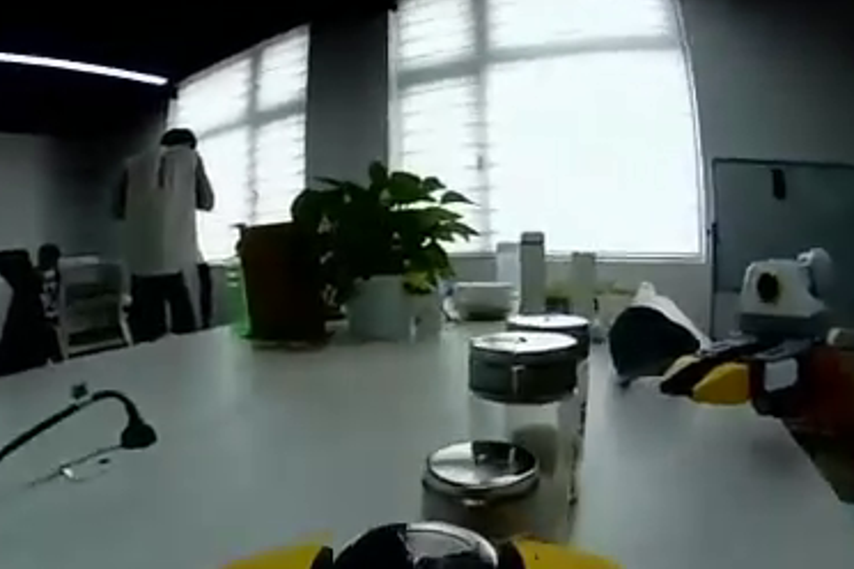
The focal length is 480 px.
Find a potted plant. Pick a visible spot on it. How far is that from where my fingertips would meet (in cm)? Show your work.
Where the fingertips would meet: pixel (411, 519), depth ≈ 12.4 cm
Potted plant: pixel (384, 230), depth ≈ 97.3 cm
Forward = object depth − fingertip depth = 97.3 − 12.4 = 84.9 cm
Right of the fingertips ≈ -7.2 cm
Down from the fingertips ≈ -26.2 cm
Distance = √(forward² + right² + down²) = √(84.9² + (-7.2)² + (-26.2)²) = 89.1 cm
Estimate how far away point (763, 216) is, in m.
1.695
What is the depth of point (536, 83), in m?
2.348
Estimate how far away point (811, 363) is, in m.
0.294
